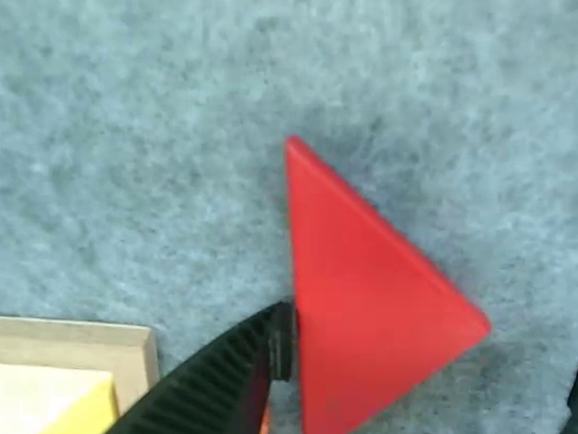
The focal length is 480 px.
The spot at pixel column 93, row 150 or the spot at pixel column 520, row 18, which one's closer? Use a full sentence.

Between the spot at pixel column 520, row 18 and the spot at pixel column 93, row 150, the lens is nearest to the spot at pixel column 520, row 18.

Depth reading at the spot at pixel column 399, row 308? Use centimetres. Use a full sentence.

The camera is separated from the spot at pixel column 399, row 308 by 11.0cm.

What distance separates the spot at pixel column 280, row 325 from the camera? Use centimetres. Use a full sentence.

The picture puts the spot at pixel column 280, row 325 at a depth of 11.0cm.

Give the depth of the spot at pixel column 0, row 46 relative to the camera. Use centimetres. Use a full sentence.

The distance from the camera to the spot at pixel column 0, row 46 is 10.6cm.

